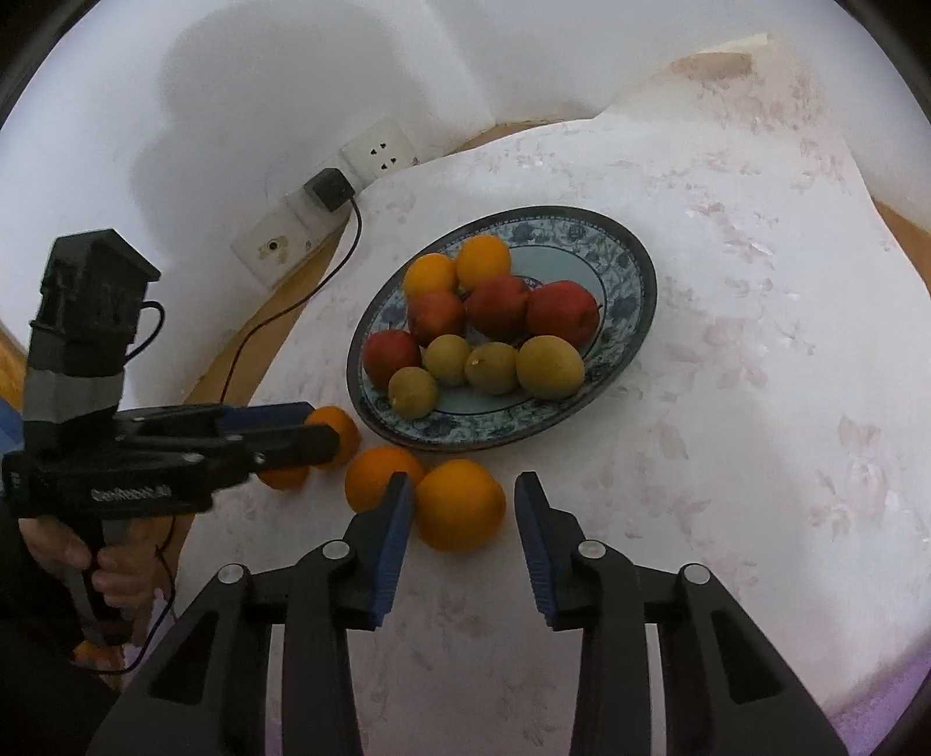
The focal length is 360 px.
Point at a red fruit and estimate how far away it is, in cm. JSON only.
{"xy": [564, 308], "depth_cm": 14.1}
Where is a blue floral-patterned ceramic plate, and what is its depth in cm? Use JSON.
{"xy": [586, 248], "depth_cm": 18.9}
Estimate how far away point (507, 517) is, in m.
0.135
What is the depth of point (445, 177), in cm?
33.1
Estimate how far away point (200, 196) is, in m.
0.301
